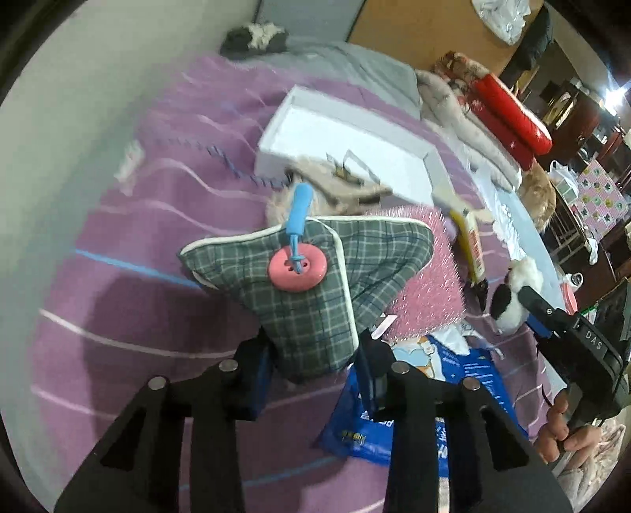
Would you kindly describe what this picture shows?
A black gripper holds a plaid fabric item with a large button above a purple striped cloth scattered with a white box, a blue packet and other odds and ends, while a hand holds another black device at the right.

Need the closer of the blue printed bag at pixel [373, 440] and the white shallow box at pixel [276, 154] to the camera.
the blue printed bag

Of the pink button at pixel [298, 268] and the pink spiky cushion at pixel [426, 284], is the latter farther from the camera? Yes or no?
yes

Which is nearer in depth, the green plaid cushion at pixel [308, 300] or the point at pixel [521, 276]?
the green plaid cushion

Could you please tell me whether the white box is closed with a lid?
No, it's open.

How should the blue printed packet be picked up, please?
Grip it gently by an edge so that the packaging doesn't tear or spill anything inside.

